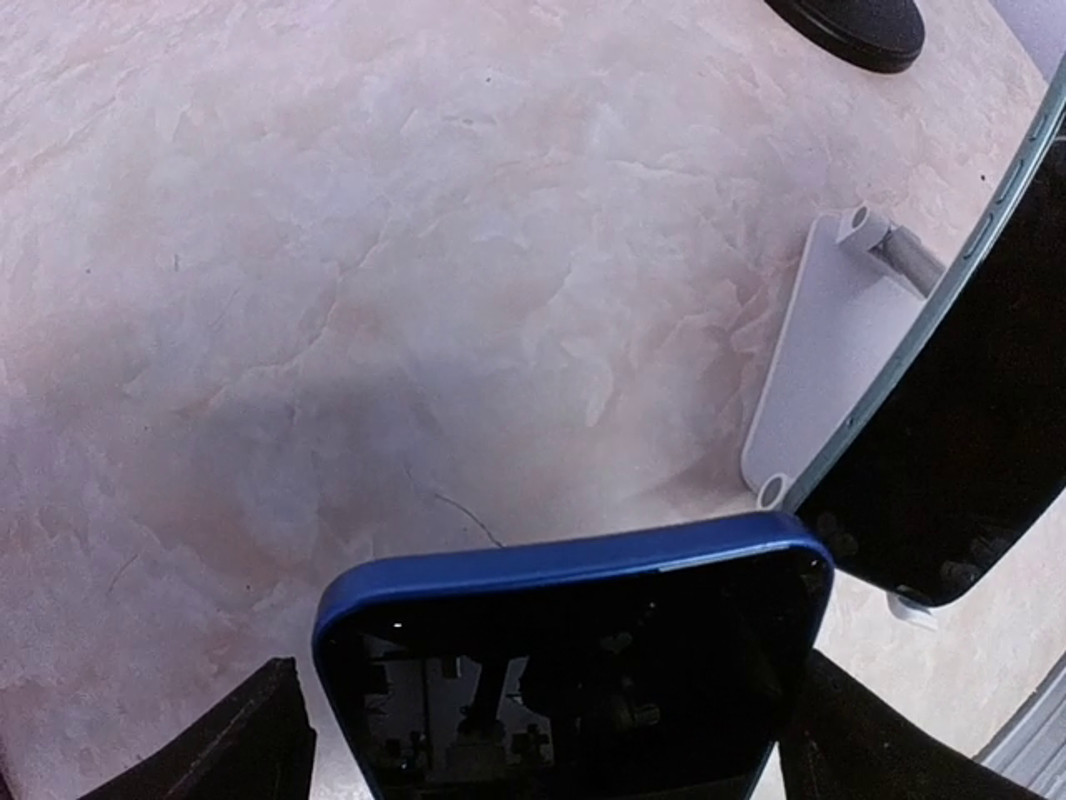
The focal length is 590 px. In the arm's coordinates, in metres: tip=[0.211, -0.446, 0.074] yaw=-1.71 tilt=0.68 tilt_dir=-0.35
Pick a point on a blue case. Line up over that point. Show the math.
Blue case: at (565, 667)
Going straight down, the gripper lands at: (541, 692)
Error right in the picture ≈ -0.001 m
Error up in the picture ≈ 0.010 m
Picture right, in the arm's axes = (cos(yaw), sin(yaw)) = (cos(-1.71), sin(-1.71)) = (-0.139, -0.990)
Picture up, in the arm's axes = (-sin(yaw), cos(yaw)) = (0.990, -0.139)
Move = error right × picture right + error up × picture up = -0.001 × (-0.139, -0.990) + 0.010 × (0.990, -0.139) = (0.010, 0.000) m
Target = tip + move = (0.211, -0.446) + (0.010, 0.000) = (0.221, -0.446) m
Distance to move = √(0.010² + 0.000²) = 0.010 m
Lined up before moving (within 0.02 m)? 0.010 < 0.02, so yes
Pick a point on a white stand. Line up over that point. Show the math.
White stand: at (825, 367)
Going straight down, the gripper lands at: (541, 692)
Error right in the picture ≈ 0.109 m
Error up in the picture ≈ 0.076 m
Picture right, in the arm's axes = (cos(yaw), sin(yaw)) = (cos(-1.71), sin(-1.71)) = (-0.139, -0.990)
Picture up, in the arm's axes = (-sin(yaw), cos(yaw)) = (0.990, -0.139)
Move = error right × picture right + error up × picture up = 0.109 × (-0.139, -0.990) + 0.076 × (0.990, -0.139) = (0.060, -0.118) m
Target = tip + move = (0.211, -0.446) + (0.060, -0.118) = (0.271, -0.564) m
Distance to move = √(0.060² + (-0.118)²) = 0.132 m
Lined up before moving (within 0.02 m)? 0.132 ≥ 0.02, so no
